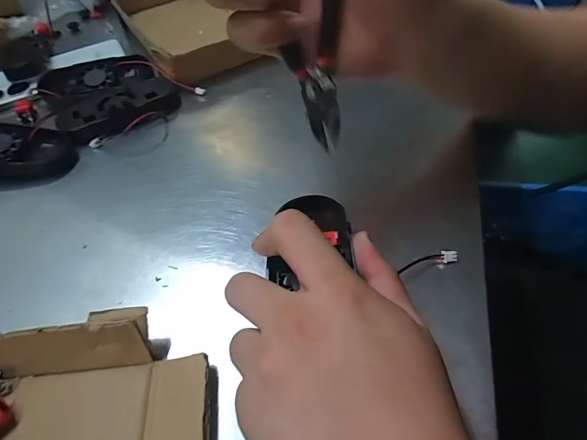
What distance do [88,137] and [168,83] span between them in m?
0.097

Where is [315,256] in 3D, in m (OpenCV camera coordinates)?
(0.010, 0.017, 0.174)

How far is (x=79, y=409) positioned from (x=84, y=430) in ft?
0.040

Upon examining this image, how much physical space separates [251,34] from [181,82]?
0.231 m

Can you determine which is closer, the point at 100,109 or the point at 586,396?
the point at 100,109

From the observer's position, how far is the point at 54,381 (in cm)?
21.0

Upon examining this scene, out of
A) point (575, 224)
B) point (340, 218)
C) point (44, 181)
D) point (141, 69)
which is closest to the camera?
point (340, 218)

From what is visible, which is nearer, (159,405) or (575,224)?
(159,405)

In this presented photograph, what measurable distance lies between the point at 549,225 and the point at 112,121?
1.020 metres

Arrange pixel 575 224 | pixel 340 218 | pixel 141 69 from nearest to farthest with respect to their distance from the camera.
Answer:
1. pixel 340 218
2. pixel 141 69
3. pixel 575 224

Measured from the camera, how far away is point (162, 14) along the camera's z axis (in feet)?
1.760

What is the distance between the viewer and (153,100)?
0.361m

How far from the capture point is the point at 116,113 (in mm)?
349

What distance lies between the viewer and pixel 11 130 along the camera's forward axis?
1.090ft

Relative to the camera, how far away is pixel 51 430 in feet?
0.633

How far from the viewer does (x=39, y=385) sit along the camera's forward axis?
209 mm

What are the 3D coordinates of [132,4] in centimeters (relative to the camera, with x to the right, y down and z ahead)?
(-22.2, -29.6, 51.7)

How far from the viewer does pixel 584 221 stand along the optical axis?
940 millimetres

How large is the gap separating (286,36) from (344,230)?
0.371ft

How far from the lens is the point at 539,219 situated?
980 millimetres

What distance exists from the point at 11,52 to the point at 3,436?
44.8cm

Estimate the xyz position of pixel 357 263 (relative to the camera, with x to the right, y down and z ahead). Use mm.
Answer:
(34, 23, 204)

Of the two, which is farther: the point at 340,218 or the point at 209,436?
the point at 340,218
